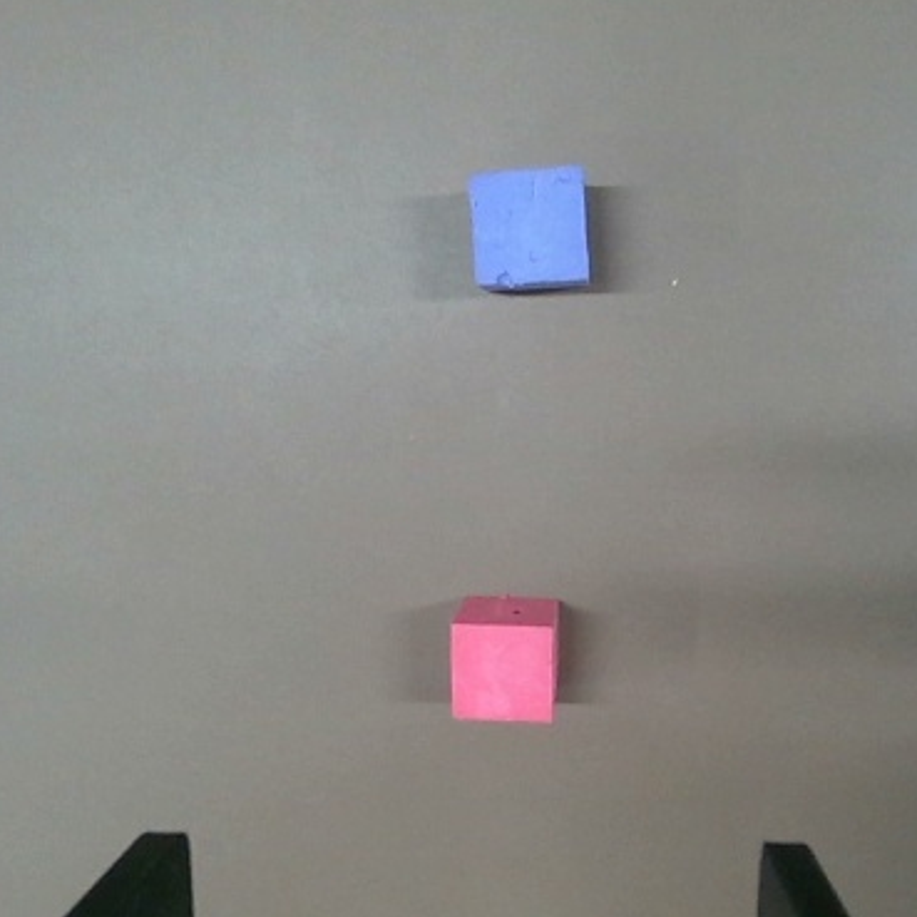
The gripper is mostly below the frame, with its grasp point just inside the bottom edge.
Q: Distance the end effector must still advance to draw level with the purple-blue cube at column 533, row 229, in m? Round it. Just the number.
A: 0.36
Q: up or down in the cam view to aim at the purple-blue cube at column 533, row 229
A: up
Q: 0.2 meters forward along the gripper axis — would that still leave it short of the pinkish-red cube at column 505, row 662? True or false?
A: True.
